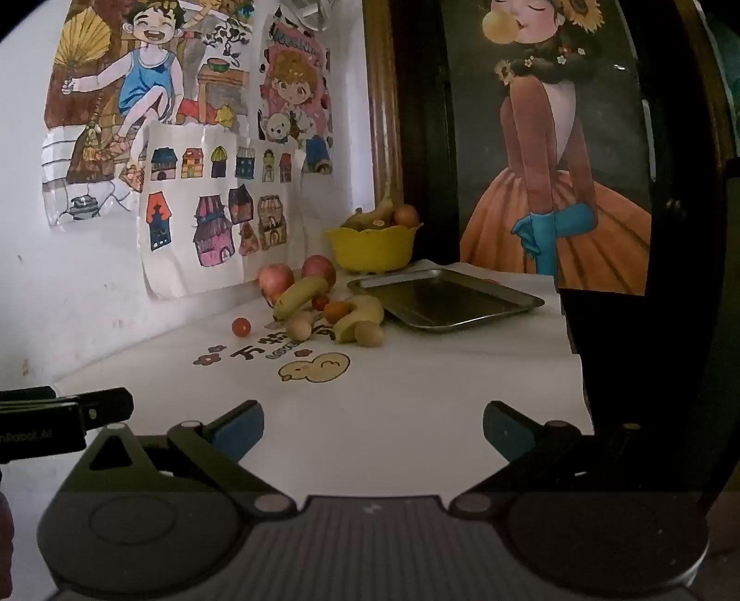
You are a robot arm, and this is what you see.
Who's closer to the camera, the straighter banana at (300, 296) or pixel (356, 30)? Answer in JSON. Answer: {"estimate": "straighter banana at (300, 296)"}
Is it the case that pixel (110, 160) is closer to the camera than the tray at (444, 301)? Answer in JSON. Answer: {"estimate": true}
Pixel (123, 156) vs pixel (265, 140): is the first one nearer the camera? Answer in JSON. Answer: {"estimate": true}
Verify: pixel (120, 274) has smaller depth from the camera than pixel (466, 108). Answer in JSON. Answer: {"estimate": true}
